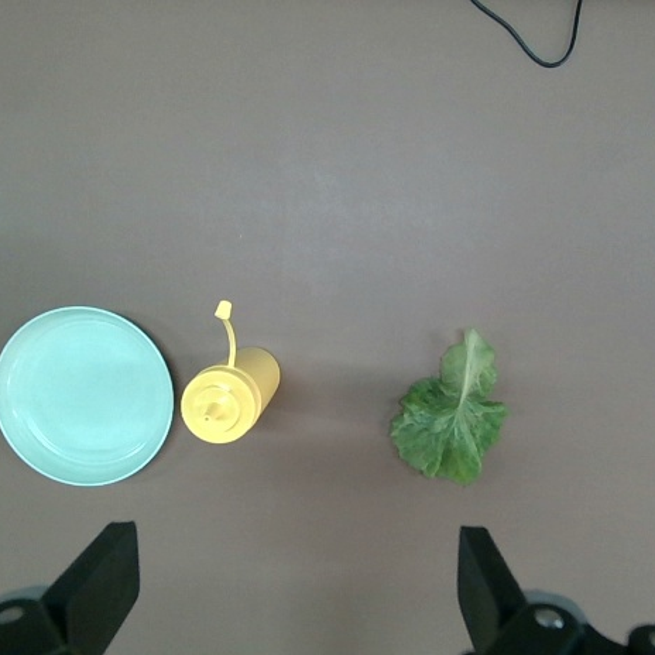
**Question:** With 12 o'clock as straight ahead, which is closer to the direction of the lettuce leaf near <443, 429> for a viewer in front of the camera looking back at it: 3 o'clock or 9 o'clock? Format: JSON
**Answer:** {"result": "9 o'clock"}

**Question:** Suppose a hand passes sideways just in front of the lens, blocking the lettuce leaf near <443, 429> earlier than the yellow squeeze bottle near <227, 395>. From which side, right or left, did it enter? Format: JSON
**Answer:** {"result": "right"}

